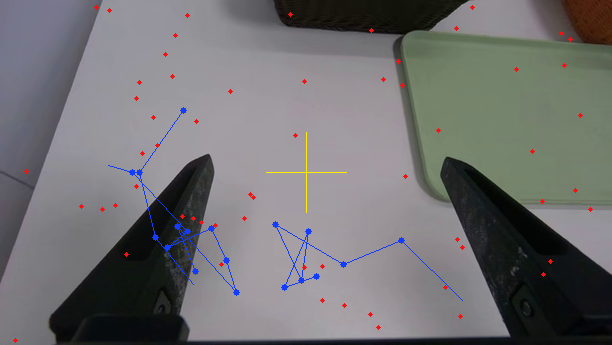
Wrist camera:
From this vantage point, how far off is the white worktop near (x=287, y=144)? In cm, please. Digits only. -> 36.1
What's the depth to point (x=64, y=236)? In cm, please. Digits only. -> 29.6
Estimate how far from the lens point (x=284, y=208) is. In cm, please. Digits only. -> 32.9
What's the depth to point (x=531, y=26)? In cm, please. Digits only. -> 49.4
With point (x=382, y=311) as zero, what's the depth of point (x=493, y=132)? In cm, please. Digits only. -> 10.0
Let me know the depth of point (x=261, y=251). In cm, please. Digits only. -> 30.8
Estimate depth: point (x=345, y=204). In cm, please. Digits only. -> 33.8
